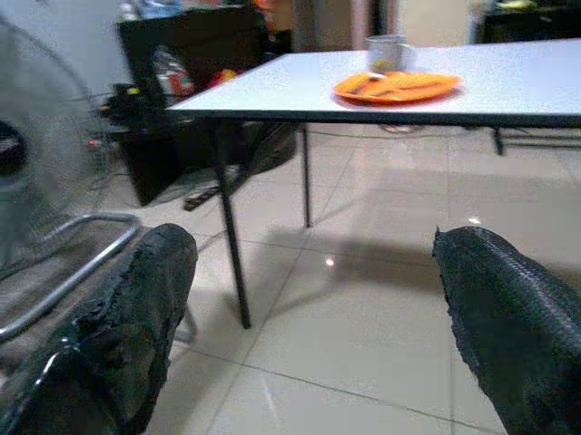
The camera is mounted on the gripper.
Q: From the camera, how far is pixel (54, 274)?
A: Approximately 29.2 in.
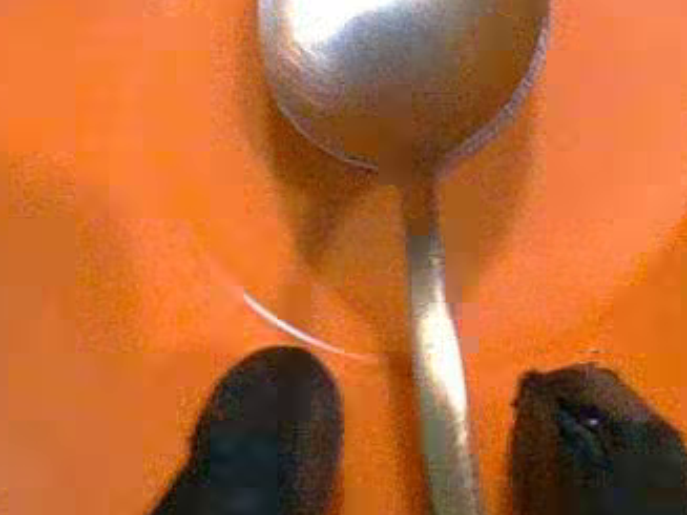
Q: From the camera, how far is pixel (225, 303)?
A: Approximately 4.9 in.
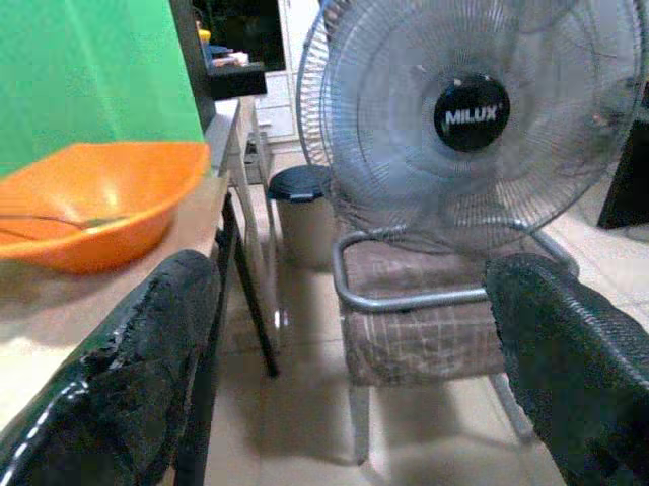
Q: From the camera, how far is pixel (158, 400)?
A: Approximately 2.7 in.
